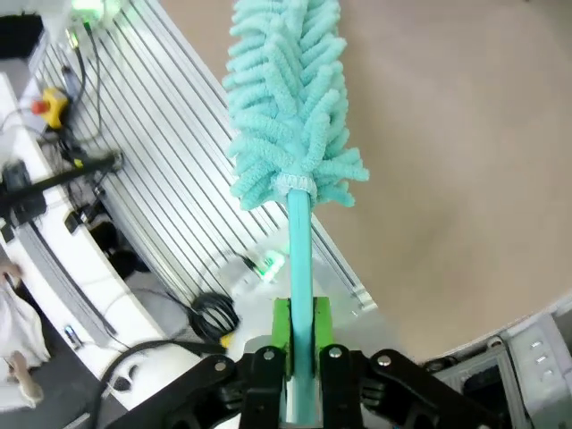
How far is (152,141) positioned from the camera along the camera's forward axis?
2.057ft

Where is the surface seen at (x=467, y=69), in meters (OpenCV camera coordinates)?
(0.214, -0.178, 0.303)

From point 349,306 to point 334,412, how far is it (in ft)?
1.84

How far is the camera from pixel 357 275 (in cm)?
44.5

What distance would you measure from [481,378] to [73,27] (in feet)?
6.57

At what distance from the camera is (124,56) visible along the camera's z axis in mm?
566

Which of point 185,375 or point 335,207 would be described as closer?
point 185,375

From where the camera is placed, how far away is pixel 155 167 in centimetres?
65.0

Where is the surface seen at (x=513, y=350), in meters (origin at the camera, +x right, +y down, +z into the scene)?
(1.101, 0.615, 1.183)

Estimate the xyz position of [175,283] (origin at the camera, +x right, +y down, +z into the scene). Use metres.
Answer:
(-0.270, 0.152, 0.764)

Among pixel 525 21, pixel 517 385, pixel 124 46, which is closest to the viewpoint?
pixel 525 21

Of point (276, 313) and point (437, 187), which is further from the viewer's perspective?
point (437, 187)

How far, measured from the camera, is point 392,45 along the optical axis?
0.32 metres

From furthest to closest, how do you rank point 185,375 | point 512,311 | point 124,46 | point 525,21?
point 124,46 > point 512,311 > point 525,21 > point 185,375

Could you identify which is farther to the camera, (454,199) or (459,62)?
(454,199)

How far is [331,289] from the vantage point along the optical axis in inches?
23.60

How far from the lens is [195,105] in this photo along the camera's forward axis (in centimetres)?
56.9

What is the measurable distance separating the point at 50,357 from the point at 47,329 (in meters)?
0.23

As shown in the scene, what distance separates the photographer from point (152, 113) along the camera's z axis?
60.1cm

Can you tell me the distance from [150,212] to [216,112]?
29.1 centimetres

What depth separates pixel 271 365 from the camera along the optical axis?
97mm

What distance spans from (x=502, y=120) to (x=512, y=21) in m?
0.13

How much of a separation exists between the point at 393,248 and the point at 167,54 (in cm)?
53.5
